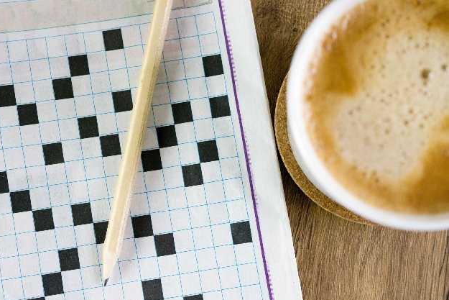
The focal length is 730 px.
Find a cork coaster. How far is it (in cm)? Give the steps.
Position in the image: (296, 167)
Opposite edges: (276, 103), (356, 222)
Apparent span = sqrt((356 - 276)^2 + (222 - 103)^2) = 143 px
Actual span: about 6.3 cm
Distance from the camera = focal length * actual span / apparent span = 730 * 6.3 / 143 = 32.2 cm
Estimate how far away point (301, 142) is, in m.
0.278
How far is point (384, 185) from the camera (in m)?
0.279
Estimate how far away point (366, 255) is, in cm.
33.2
